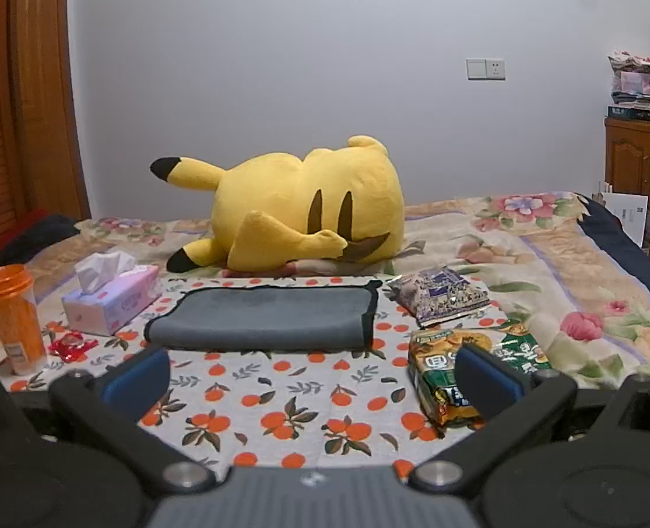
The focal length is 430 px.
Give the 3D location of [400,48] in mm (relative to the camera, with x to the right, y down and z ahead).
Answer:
(324, -911, 1651)

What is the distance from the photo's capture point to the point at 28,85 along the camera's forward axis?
1495 mm

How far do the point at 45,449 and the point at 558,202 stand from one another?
118.9cm

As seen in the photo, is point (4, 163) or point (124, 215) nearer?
point (4, 163)

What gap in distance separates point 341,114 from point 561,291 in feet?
4.49

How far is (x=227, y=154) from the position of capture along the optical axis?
6.222 ft

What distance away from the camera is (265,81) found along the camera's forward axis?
1.76 metres

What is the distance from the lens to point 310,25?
1.66 metres

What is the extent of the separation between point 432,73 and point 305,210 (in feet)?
4.00

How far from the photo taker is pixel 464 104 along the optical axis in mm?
1698

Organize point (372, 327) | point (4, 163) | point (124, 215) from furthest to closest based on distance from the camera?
point (124, 215) > point (4, 163) > point (372, 327)

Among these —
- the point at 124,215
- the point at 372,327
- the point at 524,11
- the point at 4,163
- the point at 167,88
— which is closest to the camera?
the point at 372,327

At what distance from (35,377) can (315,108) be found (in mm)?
1594

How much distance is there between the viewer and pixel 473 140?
68.76 inches

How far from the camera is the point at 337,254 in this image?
0.79 metres

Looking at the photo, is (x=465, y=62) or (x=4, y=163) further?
(x=465, y=62)

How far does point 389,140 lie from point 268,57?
0.65 meters

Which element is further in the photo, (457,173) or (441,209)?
(457,173)

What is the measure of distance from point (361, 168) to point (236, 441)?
1.858 feet

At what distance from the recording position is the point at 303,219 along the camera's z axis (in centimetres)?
81.4

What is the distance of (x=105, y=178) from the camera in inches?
78.84

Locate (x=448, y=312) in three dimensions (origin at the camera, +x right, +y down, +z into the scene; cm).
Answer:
(16.9, 6.7, 57.5)

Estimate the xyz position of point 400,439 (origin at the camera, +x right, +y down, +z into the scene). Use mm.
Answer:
(68, 158, 363)
